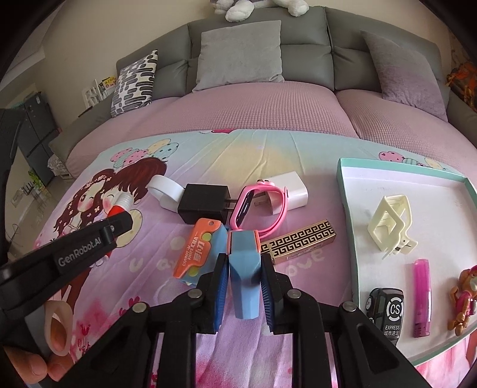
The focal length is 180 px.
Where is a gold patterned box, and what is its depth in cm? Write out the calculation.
Pixel: (312, 237)
Edges: (294, 231), (302, 254)
Size in pixels = sqrt((302 - 294)^2 + (254 - 231)^2) = 24 px
Real size ≈ 2.3 cm
Distance from the camera = focal length * real size / size in pixels = 180 * 2.3 / 24 = 17.2 cm
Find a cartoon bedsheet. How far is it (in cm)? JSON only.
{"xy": [231, 158], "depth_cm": 27.7}
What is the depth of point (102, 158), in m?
0.410
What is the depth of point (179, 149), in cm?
32.7
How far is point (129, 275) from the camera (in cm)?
17.7
